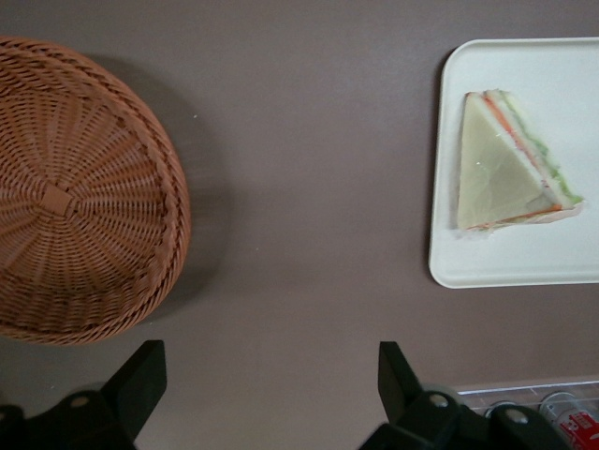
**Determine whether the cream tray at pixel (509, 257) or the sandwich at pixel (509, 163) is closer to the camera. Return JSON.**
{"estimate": "sandwich"}

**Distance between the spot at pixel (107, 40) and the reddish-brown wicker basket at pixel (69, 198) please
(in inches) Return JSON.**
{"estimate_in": 6.4}

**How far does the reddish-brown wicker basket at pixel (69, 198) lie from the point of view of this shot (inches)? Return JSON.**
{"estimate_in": 14.7}

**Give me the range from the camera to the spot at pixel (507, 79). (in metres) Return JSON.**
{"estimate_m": 0.373}

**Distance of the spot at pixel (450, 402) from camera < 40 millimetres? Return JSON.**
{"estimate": false}

